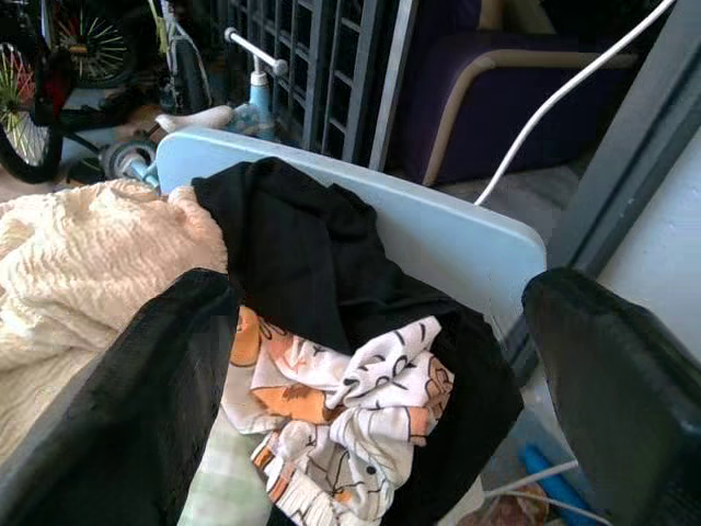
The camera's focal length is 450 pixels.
[request] How far does the patterned white-and-orange cloth at (330, 411) lie from the point of view of this shot? Measure in cm.
[reply] 24.1
[request] Has the surface at (389, 339) got more than 10 cm of space between it and the camera? Return a boolean.
[reply] true
[request] How far back is the surface at (45, 169) relative to the surface at (376, 18), as seen by the camera? Measure in cm.
[reply] 22.8
[request] the camera and the surface at (401, 340) more than 20 cm apart? Return a boolean.
[reply] true
[request] How far are the surface at (455, 491) and the patterned white-and-orange cloth at (330, 411) from each other? Measure in cm.
[reply] 7.5
[request] If I'm looking through this camera, how far away is the surface at (455, 491)? Measure in cm.
[reply] 22.6
[request] How far from the surface at (376, 18) is the surface at (45, 169)? Measure in cm.
[reply] 102.3
